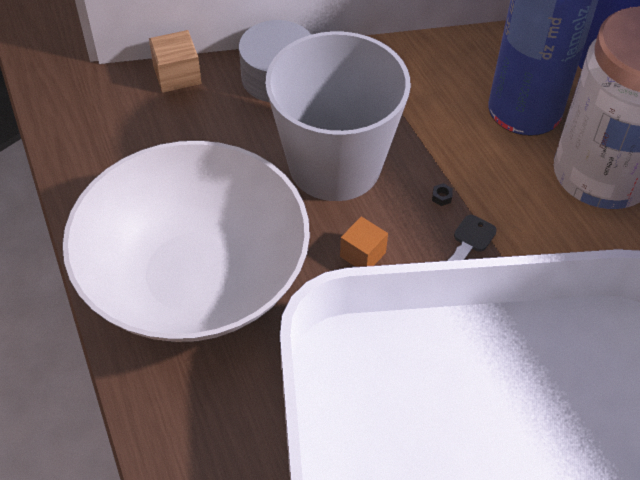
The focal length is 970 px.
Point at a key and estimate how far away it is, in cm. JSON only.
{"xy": [472, 236], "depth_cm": 62.6}
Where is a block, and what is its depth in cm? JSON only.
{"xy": [175, 61], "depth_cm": 68.3}
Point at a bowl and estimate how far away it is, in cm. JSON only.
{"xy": [186, 240], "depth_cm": 62.1}
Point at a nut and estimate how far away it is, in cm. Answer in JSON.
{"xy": [443, 190], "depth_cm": 64.9}
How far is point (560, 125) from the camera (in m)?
0.688
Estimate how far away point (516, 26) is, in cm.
61.3
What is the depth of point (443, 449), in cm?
53.8
